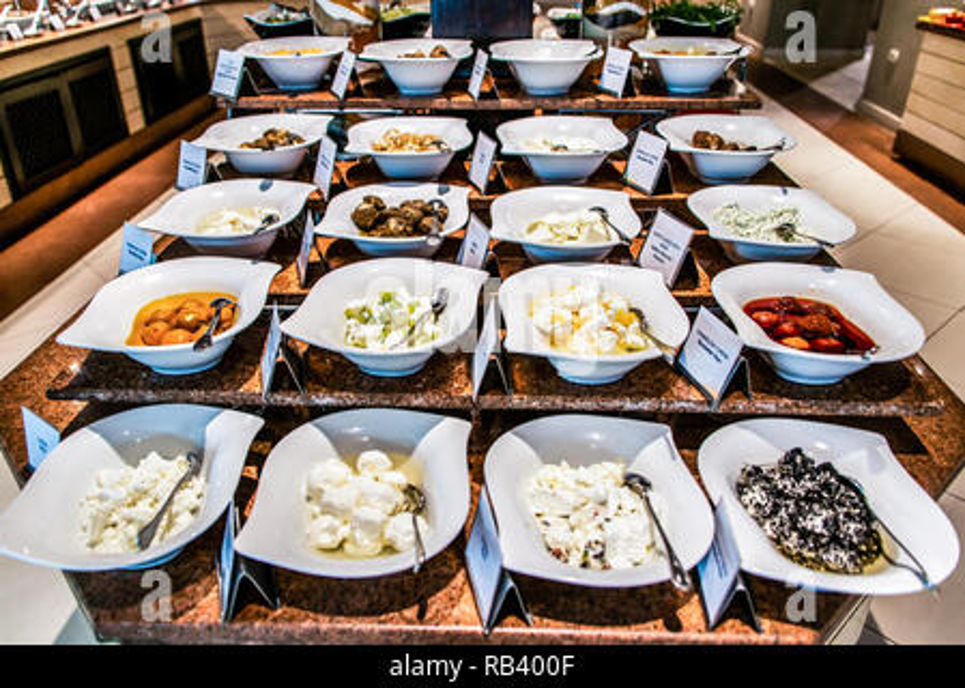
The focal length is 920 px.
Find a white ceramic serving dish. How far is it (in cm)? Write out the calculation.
Pixel: (847, 463)
Edges: (701, 448), (957, 557)
Size in pixels = √((957 - 701)² + (557 - 448)²) = 278 px
Real size ≈ 30.9 cm
Distance = focal length · real size / size in pixels = 920 · 30.9 / 278 = 102.3 cm
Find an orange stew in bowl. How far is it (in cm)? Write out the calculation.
Pixel: (809, 325)
Edges: (744, 306), (873, 345)
Size in pixels = √((873 - 744)² + (345 - 306)²) = 135 px
Real size ≈ 16.1 cm
Distance = focal length · real size / size in pixels = 920 · 16.1 / 135 = 109.7 cm
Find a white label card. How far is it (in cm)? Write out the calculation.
Pixel: (484, 560)
Edges: (484, 486), (486, 624)
Size in pixels = √((486 - 484)² + (624 - 486)²) = 138 px
Real size ≈ 14.3 cm
Distance = focal length · real size / size in pixels = 920 · 14.3 / 138 = 95.3 cm
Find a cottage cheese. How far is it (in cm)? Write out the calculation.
Pixel: (592, 517)
Edges: (529, 480), (656, 553)
Size in pixels = √((656 - 529)² + (553 - 480)²) = 146 px
Real size ≈ 15.8 cm
Distance = focal length · real size / size in pixels = 920 · 15.8 / 146 = 99.6 cm
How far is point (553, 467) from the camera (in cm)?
105.3
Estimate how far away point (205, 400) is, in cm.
110.4
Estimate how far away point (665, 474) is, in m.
1.026
